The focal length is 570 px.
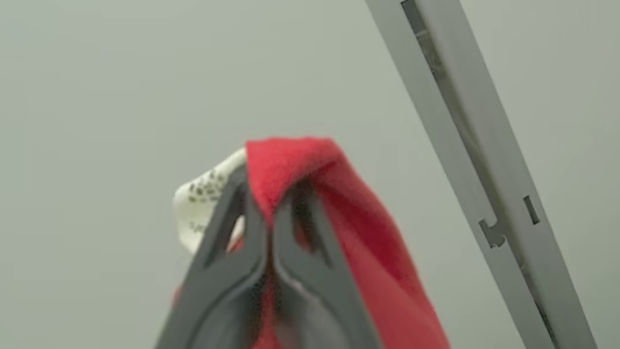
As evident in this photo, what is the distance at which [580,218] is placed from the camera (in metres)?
0.639

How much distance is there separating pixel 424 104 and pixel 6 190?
1.357 ft

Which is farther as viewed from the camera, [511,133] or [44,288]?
[511,133]

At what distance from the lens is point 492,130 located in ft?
1.949

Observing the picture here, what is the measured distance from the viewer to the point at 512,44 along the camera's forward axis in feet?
1.909

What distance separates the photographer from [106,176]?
20.53 inches

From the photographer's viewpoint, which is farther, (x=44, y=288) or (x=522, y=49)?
(x=522, y=49)

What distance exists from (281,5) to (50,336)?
394 millimetres

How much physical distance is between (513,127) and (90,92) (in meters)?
0.423

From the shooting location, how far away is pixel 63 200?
1.696ft

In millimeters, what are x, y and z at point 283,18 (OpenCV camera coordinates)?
(-24, -148, 528)

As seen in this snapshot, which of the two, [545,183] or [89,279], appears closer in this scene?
[89,279]

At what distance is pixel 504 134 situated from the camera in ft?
1.960

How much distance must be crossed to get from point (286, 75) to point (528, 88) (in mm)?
251

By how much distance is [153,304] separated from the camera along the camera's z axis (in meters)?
0.553

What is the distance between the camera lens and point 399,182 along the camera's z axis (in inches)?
23.00

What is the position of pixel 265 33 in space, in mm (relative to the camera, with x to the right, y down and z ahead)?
(-42, -134, 527)

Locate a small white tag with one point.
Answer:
(199, 201)
